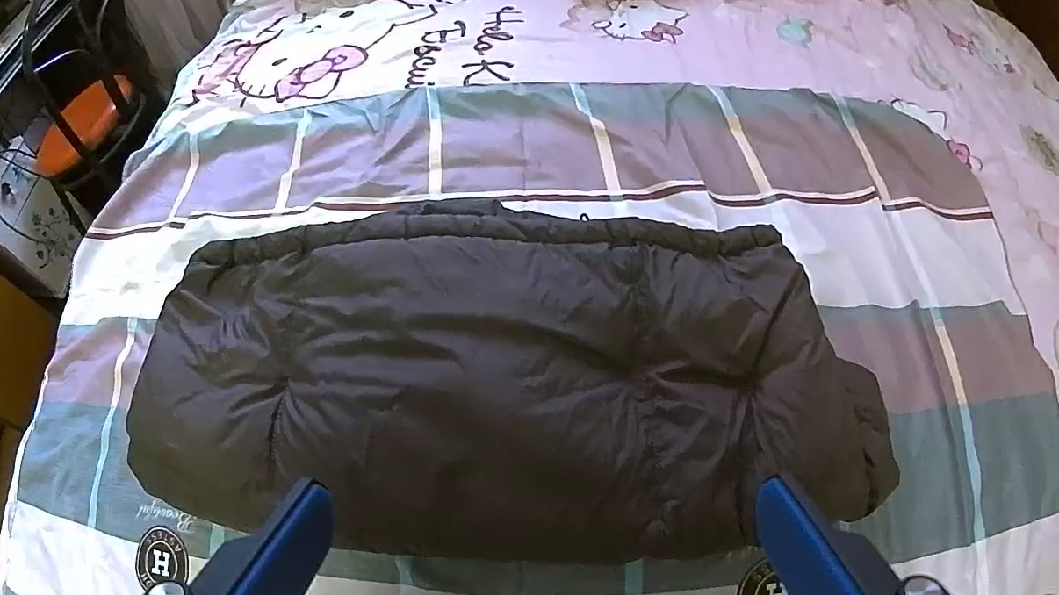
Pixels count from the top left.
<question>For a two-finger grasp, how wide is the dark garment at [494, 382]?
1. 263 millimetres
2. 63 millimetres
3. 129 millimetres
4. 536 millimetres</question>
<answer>1. 263 millimetres</answer>
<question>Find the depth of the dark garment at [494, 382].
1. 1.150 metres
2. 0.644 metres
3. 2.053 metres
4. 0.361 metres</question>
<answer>4. 0.361 metres</answer>
